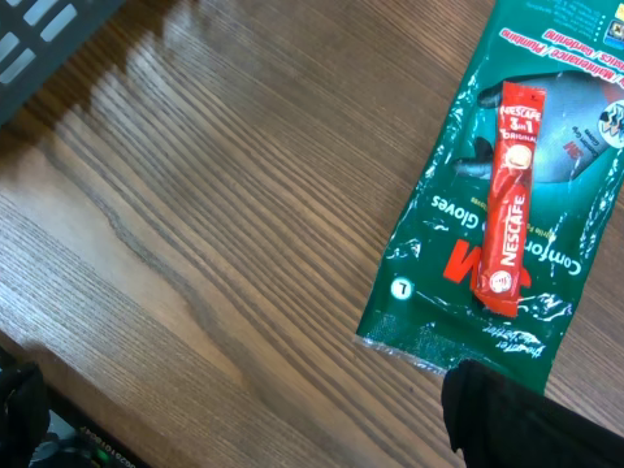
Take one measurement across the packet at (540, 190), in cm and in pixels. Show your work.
Actual span ≈ 12.8 cm
Edges: (435, 147), (608, 218)
Span in the image = √((608 − 435)² + (218 − 147)²) = 187 px
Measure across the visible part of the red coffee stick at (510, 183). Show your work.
Actual span ≈ 15.4 cm
Edges: (494, 310), (523, 86)
Span in the image = √((523 − 494)² + (310 − 86)²) = 226 px
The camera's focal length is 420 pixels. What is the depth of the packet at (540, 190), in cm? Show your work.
Depth = focal length × actual span ÷ span in the image = 420 × 12.8 ÷ 187 = 28.7 cm
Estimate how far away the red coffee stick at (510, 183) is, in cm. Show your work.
Depth = focal length × actual span ÷ span in the image = 420 × 15.4 ÷ 226 = 28.6 cm
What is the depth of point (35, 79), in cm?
27.8
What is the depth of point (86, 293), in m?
0.297
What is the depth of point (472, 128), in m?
0.290
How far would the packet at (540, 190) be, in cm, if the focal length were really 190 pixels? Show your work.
Depth = focal length × actual span ÷ span in the image = 190 × 12.8 ÷ 187 = 13.0 cm
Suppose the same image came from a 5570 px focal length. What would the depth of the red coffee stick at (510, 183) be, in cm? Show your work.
Depth = focal length × actual span ÷ span in the image = 5570 × 15.4 ÷ 226 = 379.5 cm
